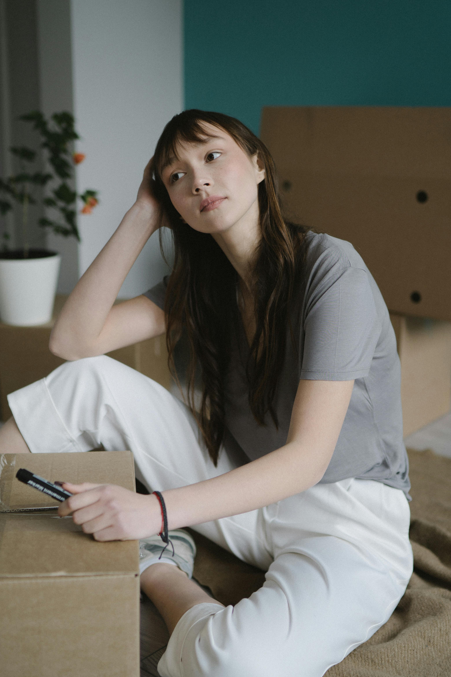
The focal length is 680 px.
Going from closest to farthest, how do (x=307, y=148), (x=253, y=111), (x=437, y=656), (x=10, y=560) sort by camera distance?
1. (x=10, y=560)
2. (x=437, y=656)
3. (x=307, y=148)
4. (x=253, y=111)

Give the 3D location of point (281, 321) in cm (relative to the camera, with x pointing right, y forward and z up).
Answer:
(8, 103, 3)

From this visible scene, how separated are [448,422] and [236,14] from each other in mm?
1581

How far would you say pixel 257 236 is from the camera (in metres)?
1.04

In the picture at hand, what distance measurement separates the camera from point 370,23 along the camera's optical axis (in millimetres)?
2098

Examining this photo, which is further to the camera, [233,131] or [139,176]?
[139,176]

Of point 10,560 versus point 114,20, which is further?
point 114,20

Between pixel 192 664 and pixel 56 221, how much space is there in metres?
2.09

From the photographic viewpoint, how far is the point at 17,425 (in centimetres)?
106

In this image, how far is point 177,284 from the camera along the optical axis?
1.14 m

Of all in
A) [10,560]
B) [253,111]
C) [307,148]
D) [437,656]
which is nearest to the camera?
[10,560]

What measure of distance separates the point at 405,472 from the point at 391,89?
4.57 feet

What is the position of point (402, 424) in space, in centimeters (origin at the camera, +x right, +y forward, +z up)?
(36, 141, -18)

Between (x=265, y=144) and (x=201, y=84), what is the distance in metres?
1.44

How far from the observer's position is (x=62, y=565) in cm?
65

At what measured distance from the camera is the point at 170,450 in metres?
1.11

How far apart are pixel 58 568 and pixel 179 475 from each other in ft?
1.55

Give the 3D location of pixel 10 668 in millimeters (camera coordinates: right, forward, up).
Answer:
(-208, 651, -320)

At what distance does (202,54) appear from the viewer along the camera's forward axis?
2622 mm

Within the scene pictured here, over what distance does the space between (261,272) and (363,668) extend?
586mm

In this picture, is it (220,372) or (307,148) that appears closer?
(220,372)

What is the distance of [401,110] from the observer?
1.70 meters

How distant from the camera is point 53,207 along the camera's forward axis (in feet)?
7.72
